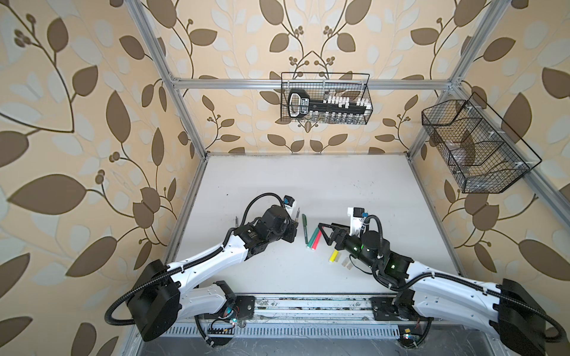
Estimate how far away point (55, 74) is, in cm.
50.8
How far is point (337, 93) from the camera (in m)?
0.959
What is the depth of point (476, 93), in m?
0.789
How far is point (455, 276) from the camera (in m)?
0.502
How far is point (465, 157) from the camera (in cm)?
80.5
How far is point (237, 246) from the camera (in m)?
0.547
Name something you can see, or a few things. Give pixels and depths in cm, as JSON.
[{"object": "black socket rail tool", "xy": [332, 109], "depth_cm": 83.4}]
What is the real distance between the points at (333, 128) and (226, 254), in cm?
84.0
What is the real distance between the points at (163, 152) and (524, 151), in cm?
126.5
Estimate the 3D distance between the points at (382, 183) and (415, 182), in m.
0.168
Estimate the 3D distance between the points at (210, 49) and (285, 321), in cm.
102.7
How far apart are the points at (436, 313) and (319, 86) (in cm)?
86.4
